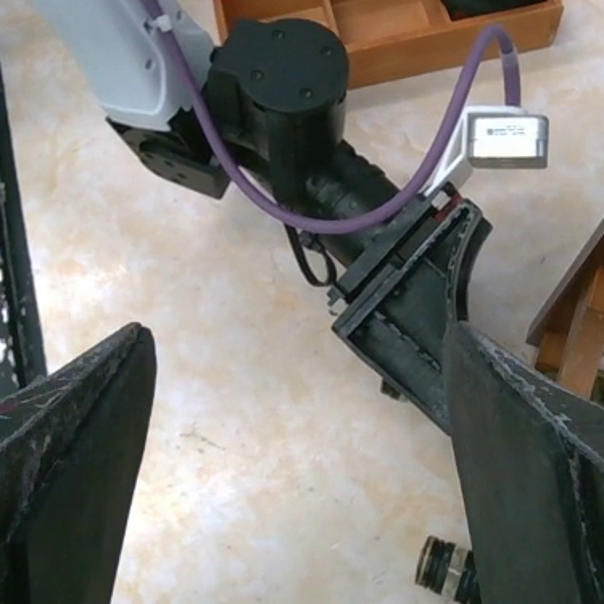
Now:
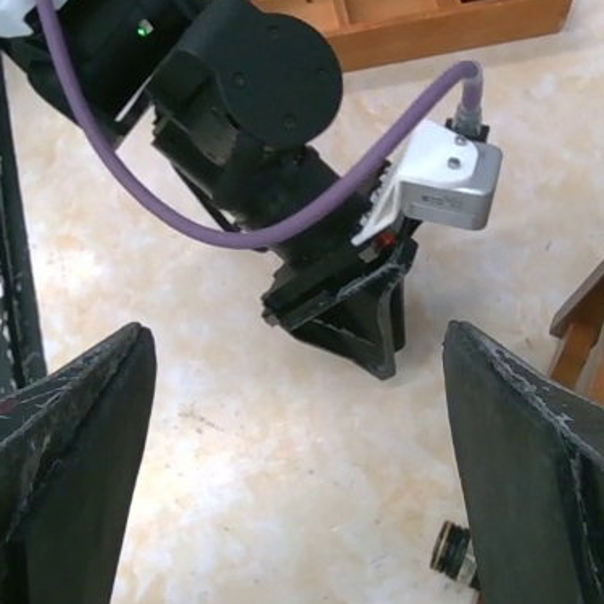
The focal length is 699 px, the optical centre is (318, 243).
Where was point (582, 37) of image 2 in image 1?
[573, 51]
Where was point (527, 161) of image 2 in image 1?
[520, 176]
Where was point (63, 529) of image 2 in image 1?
on the gripper
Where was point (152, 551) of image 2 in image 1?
[155, 571]
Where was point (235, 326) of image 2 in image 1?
[235, 345]
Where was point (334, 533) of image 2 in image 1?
[335, 550]
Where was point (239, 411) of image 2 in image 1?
[239, 430]
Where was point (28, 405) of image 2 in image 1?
on the gripper
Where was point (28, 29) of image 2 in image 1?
moved
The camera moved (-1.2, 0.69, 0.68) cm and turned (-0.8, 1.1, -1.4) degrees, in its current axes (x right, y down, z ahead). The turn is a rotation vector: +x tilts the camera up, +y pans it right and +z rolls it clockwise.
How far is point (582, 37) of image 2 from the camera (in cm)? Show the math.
In image 1: (573, 51)
Lens distortion: small
Without the rotation = (573, 51) rotated by (0.8, -1.1, 1.4) degrees = (564, 48)
Parallax in x = 564 − 582 = -18 px
Pixels from centre = 564 − 318 = 246 px
Depth = (focal length × move right − pixels from centre × move ahead) / parallax = (699 × (-1.2) − 246 × 0.68) / (-18) = (-838.8 − 167.28) / (-18) = -1006.08 / (-18) = 55.9 cm
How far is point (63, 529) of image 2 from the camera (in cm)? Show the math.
In image 1: it moves with the camera, so can't triangulate
Estimated depth ≈ 9.3 cm
